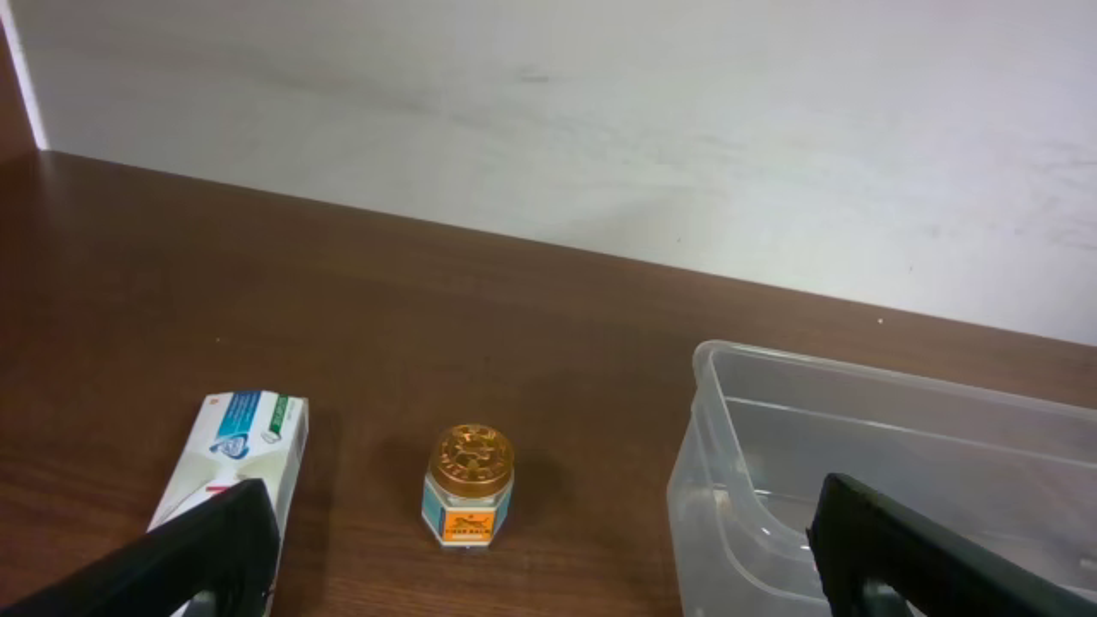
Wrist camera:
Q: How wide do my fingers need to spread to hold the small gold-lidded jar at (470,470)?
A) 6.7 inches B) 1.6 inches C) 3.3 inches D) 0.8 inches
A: B)
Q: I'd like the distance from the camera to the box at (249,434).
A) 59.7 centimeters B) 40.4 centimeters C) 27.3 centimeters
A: C)
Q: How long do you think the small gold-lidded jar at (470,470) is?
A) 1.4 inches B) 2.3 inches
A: B)
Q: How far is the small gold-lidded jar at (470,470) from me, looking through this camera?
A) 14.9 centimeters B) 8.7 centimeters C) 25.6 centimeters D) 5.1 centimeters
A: C)
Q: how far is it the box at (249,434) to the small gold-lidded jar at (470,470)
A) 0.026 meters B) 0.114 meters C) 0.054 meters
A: B)
